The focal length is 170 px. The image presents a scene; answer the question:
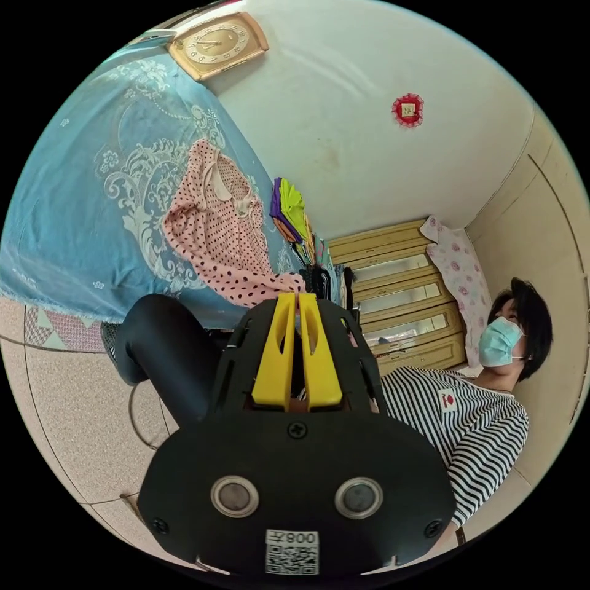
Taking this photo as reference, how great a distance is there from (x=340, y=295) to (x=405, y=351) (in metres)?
1.189

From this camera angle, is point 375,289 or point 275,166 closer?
point 275,166

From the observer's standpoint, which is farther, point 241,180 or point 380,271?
point 380,271

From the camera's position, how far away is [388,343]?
70.52 inches

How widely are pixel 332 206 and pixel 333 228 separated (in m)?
0.409

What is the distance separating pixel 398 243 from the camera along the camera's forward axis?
1.906m

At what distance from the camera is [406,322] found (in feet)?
5.798

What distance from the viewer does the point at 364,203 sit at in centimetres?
158.9

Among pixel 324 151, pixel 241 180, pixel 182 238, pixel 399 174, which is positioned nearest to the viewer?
pixel 182 238

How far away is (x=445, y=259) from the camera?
165.7 centimetres

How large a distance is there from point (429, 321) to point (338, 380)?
2264 millimetres

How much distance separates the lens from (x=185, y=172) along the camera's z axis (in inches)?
13.43

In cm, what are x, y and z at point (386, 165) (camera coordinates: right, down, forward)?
(76.9, -114.1, 108.5)

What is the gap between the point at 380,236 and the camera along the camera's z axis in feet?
6.553

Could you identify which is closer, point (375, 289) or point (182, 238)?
point (182, 238)

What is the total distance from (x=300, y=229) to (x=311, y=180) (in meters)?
0.514

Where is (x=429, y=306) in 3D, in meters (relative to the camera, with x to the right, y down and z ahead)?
(1.595, 0.091, 1.715)

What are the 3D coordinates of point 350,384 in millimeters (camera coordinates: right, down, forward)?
(22, 36, 66)

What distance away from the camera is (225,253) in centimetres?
48.2

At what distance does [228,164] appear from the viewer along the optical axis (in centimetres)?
56.0

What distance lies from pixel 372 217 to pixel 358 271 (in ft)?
2.290

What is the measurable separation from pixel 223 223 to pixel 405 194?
1.913m

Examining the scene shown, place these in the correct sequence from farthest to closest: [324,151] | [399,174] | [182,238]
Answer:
[399,174] > [324,151] > [182,238]
